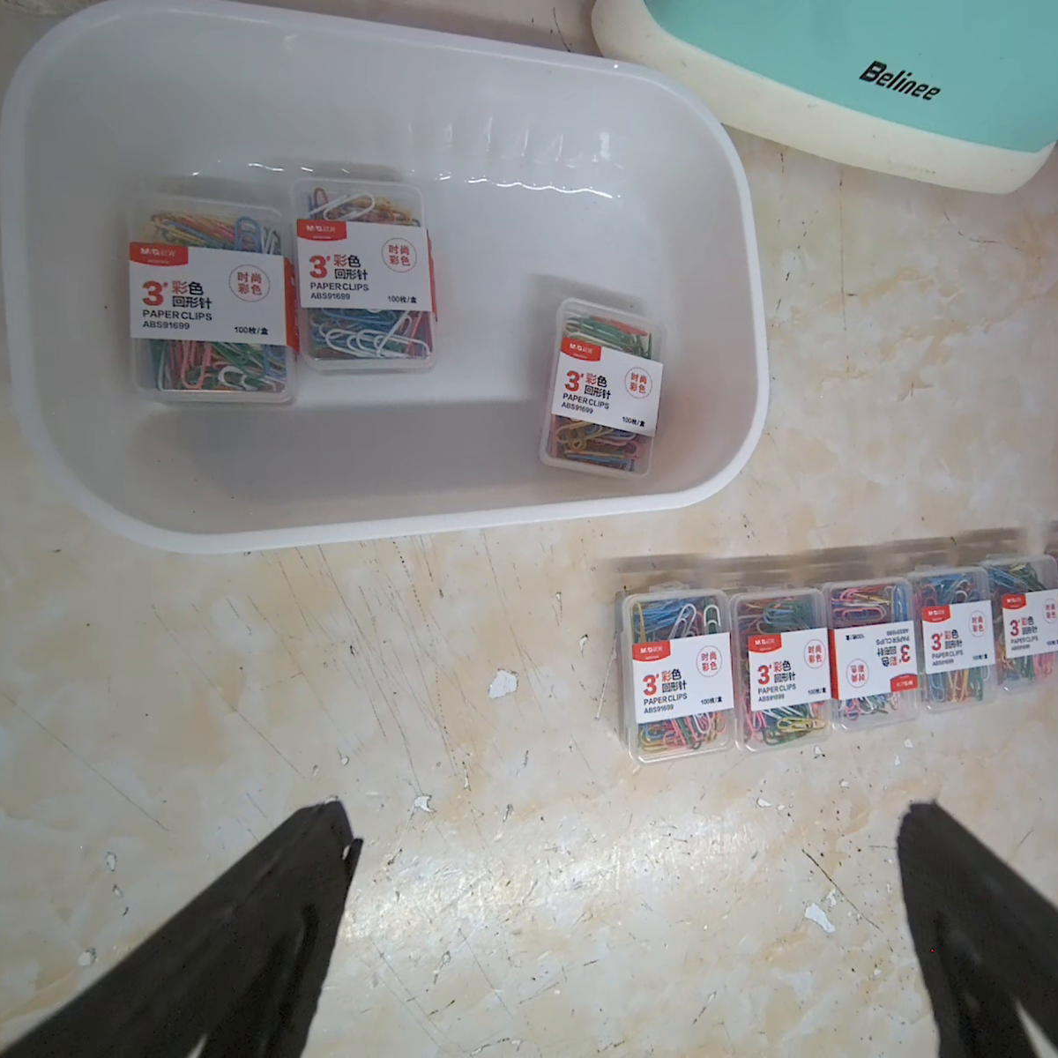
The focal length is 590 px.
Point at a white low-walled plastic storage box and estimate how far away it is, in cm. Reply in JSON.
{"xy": [578, 174], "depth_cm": 27.1}
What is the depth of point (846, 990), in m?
0.31
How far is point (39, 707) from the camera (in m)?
0.21
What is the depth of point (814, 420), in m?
0.32
